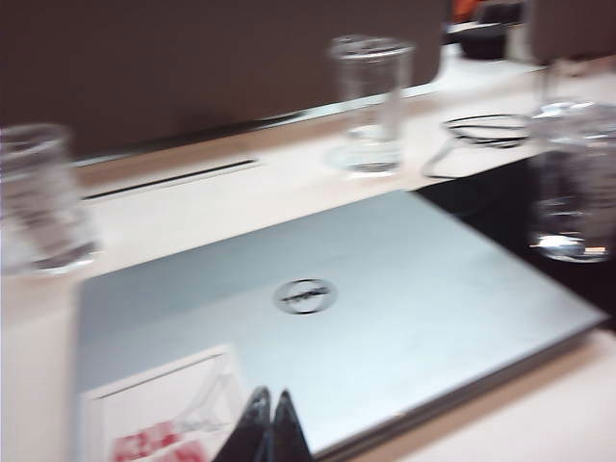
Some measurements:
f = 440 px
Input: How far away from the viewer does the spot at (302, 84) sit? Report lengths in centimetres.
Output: Its depth is about 73.4 centimetres.
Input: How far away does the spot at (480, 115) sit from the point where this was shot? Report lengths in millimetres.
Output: Maybe 707 millimetres.
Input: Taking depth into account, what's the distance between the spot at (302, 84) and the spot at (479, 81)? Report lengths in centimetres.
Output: Around 39.1 centimetres.
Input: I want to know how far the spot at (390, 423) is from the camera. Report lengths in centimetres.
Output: 23.4 centimetres.
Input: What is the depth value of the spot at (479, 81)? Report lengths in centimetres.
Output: Depth: 89.0 centimetres.
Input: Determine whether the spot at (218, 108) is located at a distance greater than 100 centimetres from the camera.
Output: no
